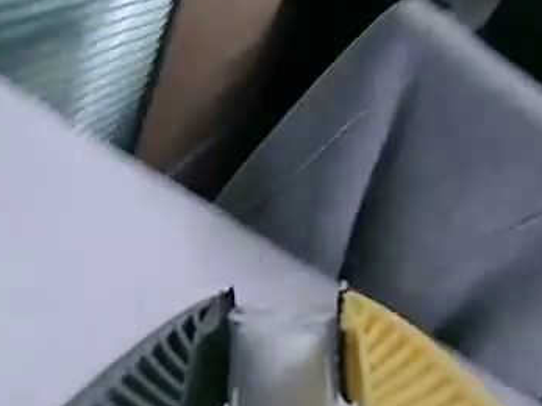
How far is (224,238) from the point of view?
437 mm

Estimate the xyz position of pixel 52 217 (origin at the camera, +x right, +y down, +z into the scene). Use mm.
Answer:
(-124, 8, 411)

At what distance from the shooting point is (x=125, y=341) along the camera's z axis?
14.60 inches

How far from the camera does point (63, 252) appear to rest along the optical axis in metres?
0.40

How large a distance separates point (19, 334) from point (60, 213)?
0.08 m

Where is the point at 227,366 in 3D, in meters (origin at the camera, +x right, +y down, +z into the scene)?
(-0.007, 0.026, 0.117)

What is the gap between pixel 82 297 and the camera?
0.38 meters

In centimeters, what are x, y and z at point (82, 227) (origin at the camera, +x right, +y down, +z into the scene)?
(-10.8, 1.4, 41.3)

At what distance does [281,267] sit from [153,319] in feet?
0.29

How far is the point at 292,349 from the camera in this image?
4.54 inches

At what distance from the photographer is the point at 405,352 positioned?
0.10 m

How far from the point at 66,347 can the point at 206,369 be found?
0.27 m

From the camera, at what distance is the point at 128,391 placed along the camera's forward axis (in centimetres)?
9.6

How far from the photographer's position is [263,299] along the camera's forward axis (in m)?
0.41

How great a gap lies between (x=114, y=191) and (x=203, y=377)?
13.59 inches

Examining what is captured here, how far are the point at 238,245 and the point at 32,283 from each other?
4.71 inches

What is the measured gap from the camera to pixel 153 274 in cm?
40.5
